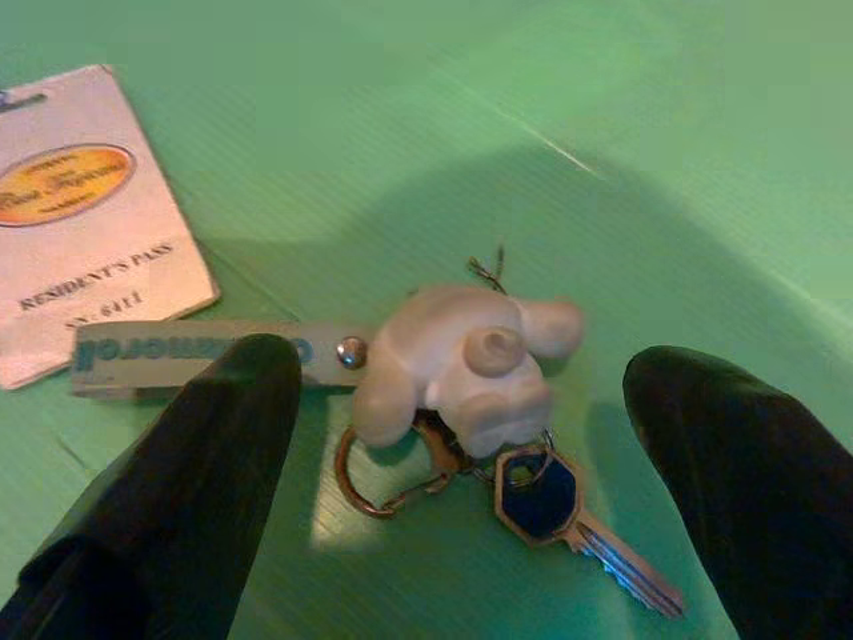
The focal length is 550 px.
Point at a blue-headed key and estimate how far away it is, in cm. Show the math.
Pixel: (537, 486)
Edges: (498, 458), (676, 617)
Span in the image = √((676 − 498)² + (617 − 458)²) = 239 px
Real span ≈ 4.7 cm
Distance from the camera = focal length × real span ÷ span in the image = 550 × 4.7 ÷ 239 = 10.8 cm
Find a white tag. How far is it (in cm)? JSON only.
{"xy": [99, 247], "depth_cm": 12.9}
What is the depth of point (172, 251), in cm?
13.1
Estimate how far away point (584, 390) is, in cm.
12.7
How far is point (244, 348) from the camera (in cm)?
9.3
